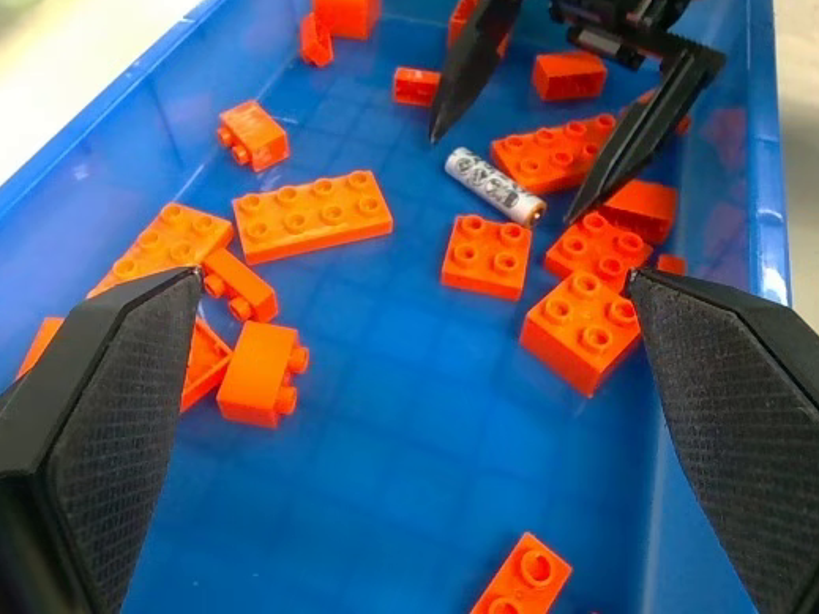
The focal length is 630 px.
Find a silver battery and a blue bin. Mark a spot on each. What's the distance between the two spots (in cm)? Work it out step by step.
Silver battery: at (463, 164), depth ≈ 26.3 cm
Blue bin: at (431, 447), depth ≈ 19.8 cm
Gap across the image ≈ 10.0 cm
Depth gap = 26.3 - 19.8 = 6.5 cm
Total distance = √(gap across the image² + depth gap²) = √(10.0² + 6.5²) = 11.9 cm
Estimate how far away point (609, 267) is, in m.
0.230
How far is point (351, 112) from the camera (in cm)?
30.7
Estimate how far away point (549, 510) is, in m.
0.183
